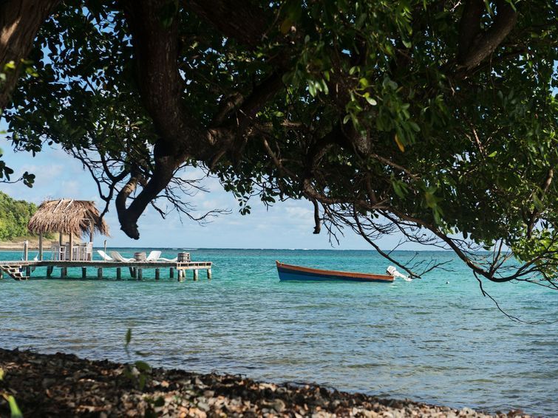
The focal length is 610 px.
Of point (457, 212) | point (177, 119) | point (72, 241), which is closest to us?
point (177, 119)

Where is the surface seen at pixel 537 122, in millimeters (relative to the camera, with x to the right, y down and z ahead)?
(1942, -646, 4589)

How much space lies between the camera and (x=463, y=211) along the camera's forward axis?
22.0 ft

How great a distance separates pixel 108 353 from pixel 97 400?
8.57 meters

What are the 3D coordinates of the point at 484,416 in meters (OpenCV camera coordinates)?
(2.15, 2.18, 6.39)

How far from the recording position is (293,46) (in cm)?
414

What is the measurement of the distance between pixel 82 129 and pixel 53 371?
275cm

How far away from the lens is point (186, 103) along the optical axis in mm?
6904

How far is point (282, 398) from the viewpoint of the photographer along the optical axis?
5.10 metres

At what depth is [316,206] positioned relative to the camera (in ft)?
23.5

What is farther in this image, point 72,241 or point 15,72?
point 72,241

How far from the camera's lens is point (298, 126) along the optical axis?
6.69 metres

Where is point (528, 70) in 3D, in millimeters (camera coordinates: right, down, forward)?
(2297, -1274, 5621)

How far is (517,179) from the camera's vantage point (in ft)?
16.3

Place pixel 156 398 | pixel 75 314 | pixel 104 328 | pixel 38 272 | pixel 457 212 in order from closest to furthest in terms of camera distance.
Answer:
1. pixel 156 398
2. pixel 457 212
3. pixel 104 328
4. pixel 75 314
5. pixel 38 272

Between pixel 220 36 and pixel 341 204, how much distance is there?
237 cm

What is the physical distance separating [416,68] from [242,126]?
168cm

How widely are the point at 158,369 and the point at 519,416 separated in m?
4.25

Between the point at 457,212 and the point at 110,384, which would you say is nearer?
the point at 110,384

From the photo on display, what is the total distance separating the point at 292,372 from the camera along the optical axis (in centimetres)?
1114

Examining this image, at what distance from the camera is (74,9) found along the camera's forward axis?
6.74m

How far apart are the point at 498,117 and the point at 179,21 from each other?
120 inches
